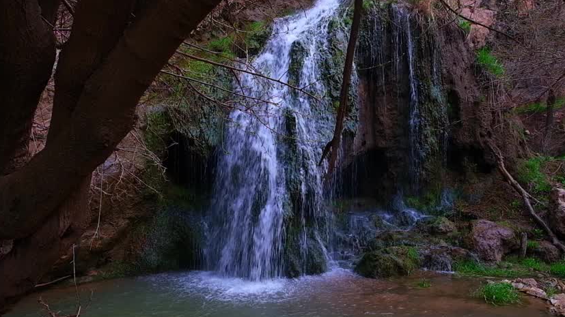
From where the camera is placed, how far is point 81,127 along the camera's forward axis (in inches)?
77.9

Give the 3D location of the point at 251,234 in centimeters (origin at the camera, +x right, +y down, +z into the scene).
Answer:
(-59, 148, 914)

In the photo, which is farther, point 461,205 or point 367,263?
point 461,205

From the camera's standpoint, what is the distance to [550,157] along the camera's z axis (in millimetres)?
12267

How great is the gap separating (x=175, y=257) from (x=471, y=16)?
389 inches

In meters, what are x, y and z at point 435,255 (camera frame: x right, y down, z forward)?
(2.84, 1.80, 8.57)

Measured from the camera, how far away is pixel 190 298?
718 centimetres

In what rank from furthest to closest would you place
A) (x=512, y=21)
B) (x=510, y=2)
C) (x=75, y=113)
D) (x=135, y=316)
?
(x=512, y=21) → (x=510, y=2) → (x=135, y=316) → (x=75, y=113)

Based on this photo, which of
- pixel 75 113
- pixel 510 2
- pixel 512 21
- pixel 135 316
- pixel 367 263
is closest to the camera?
pixel 75 113

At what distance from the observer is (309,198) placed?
9.63 metres

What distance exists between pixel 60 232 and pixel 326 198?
28.4ft

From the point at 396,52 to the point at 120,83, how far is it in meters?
10.4

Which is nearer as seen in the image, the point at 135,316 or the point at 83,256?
the point at 135,316

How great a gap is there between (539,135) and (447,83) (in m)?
5.27

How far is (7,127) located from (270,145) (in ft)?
24.5

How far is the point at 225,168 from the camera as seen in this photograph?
9709 mm

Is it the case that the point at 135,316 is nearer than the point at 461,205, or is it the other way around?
the point at 135,316

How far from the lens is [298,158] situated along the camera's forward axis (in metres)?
9.64

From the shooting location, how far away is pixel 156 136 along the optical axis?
29.5 feet

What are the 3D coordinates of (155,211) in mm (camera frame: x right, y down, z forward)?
(-2435, 1034, 9270)

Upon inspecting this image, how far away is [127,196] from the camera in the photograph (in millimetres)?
8638

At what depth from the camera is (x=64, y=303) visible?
22.8 ft

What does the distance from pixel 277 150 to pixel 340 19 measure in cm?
371
